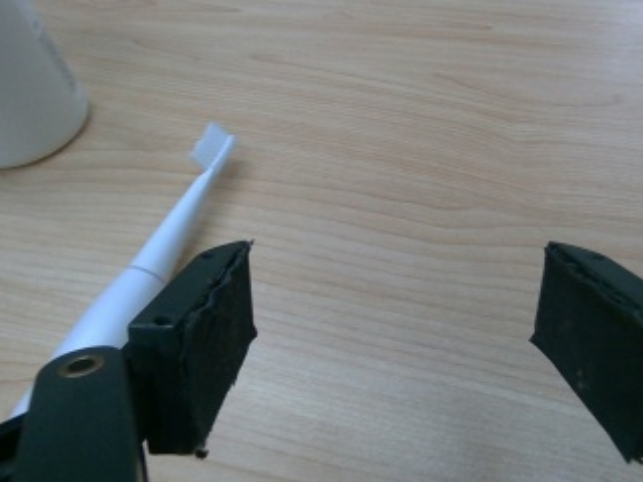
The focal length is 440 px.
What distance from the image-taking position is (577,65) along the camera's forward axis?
233 mm

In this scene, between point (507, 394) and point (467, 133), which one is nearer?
point (507, 394)

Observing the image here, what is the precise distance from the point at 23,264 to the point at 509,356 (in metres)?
0.204

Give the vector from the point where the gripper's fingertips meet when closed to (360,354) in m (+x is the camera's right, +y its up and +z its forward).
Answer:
(-0.004, -0.034, 0.042)

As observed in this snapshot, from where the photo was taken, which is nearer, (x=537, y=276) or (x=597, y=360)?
(x=597, y=360)

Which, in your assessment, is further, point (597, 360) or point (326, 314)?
point (326, 314)

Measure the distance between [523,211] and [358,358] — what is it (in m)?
0.094

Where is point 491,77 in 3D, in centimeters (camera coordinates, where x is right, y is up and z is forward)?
(9.5, 9.1, 23.6)

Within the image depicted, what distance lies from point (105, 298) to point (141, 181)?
0.077 metres

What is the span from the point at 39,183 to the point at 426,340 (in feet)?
0.675

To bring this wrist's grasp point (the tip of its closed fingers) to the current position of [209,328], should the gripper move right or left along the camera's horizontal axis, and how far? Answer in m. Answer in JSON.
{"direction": "left", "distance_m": 0.037}

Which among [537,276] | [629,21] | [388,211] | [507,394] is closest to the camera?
[507,394]

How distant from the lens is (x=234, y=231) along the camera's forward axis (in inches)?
7.66

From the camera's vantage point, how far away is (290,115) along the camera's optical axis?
23.7 centimetres

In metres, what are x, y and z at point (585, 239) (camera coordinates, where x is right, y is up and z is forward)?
(0.107, 0.000, 0.168)

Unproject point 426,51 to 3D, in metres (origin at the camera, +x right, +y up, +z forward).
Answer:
(0.064, 0.114, 0.258)

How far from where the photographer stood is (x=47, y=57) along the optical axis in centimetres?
22.2

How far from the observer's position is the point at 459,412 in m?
0.137

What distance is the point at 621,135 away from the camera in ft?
0.649

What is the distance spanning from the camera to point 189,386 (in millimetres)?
69

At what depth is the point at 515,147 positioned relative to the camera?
0.661 feet

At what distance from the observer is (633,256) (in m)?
0.160

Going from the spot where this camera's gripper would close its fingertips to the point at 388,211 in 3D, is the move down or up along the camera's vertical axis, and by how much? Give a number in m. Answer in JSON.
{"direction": "up", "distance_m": 0.019}

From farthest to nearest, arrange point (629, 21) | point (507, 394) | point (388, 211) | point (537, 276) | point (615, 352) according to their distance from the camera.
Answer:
1. point (629, 21)
2. point (388, 211)
3. point (537, 276)
4. point (507, 394)
5. point (615, 352)

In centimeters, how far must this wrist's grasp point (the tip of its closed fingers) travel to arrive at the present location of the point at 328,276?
6.5

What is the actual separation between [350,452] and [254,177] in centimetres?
13.1

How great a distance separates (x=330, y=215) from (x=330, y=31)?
0.511 feet
